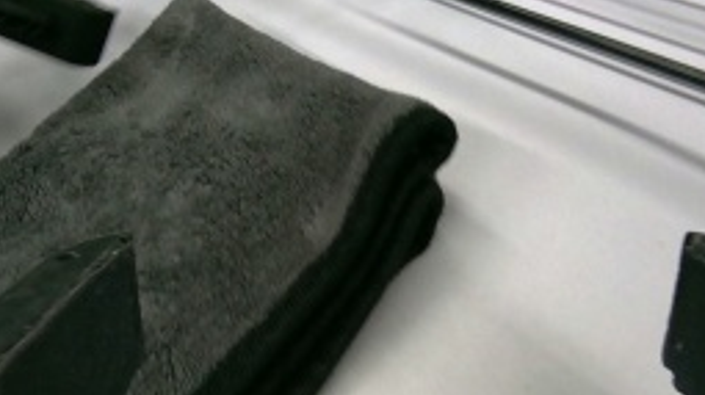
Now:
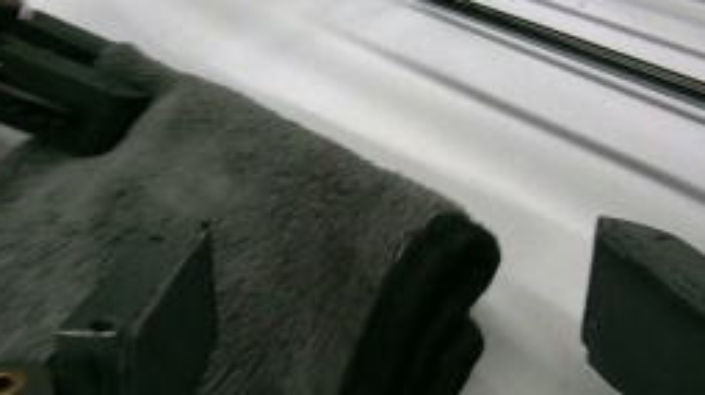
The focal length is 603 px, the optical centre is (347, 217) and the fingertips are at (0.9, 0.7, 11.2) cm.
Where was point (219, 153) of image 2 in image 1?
[265, 84]
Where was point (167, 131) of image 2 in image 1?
[223, 67]
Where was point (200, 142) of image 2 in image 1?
[250, 76]
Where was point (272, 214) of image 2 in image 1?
[302, 121]
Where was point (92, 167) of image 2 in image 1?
[161, 92]
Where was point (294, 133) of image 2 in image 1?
[321, 69]
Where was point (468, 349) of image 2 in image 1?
[431, 200]
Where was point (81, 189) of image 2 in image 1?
[157, 108]
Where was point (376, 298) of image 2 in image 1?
[371, 162]
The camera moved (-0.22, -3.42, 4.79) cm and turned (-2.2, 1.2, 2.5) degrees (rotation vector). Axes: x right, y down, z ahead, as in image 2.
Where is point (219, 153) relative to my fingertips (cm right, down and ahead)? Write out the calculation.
In image 1: (265, 84)
Lens distortion: small
Without the rotation = (265, 84) rotated by (2.2, -1.2, -2.5) degrees = (245, 63)
Parallax in y = 63 - 153 = -90 px
Pixels from centre = 63 - 217 = -154 px
Depth = (focal length * move down - pixels from centre * move ahead) / parallax = (603 * (-3.42) - (-154) * 4.79) / (-90) = (-2062.26 - (-737.66)) / (-90) = -1324.6 / (-90) = 14.7 cm
Right of the camera = (x - centre x) * depth / focal length = (219 - 347) * 14.7 / 603 = -3.1 cm
Down from the camera = (y - centre y) * depth / focal length = (153 - 217) * 14.7 / 603 = -1.6 cm
From the fingertips = (right, down, depth) - fingertips = (-3.1, -1.6, 14.7) - (0.9, 0.7, 11.2) = (-4.0, -2.3, 3.5) cm
If I closed now, would that point be between the fingertips? no
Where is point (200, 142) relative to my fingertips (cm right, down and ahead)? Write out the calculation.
In image 1: (250, 76)
Lens distortion: small
Without the rotation = (250, 76) rotated by (2.2, -1.2, -2.5) degrees = (229, 56)
Parallax in y = 56 - 142 = -86 px
Pixels from centre = 56 - 217 = -161 px
Depth = (focal length * move down - pixels from centre * move ahead) / parallax = (603 * (-3.42) - (-161) * 4.79) / (-86) = (-2062.26 - (-771.19)) / (-86) = -1291.07 / (-86) = 15.0 cm
Right of the camera = (x - centre x) * depth / focal length = (200 - 347) * 15.0 / 603 = -3.7 cm
Down from the camera = (y - centre y) * depth / focal length = (142 - 217) * 15.0 / 603 = -1.9 cm
From the fingertips = (right, down, depth) - fingertips = (-3.7, -1.9, 15.0) - (0.9, 0.7, 11.2) = (-4.6, -2.6, 3.8) cm
If I closed now, would that point be between the fingertips? no
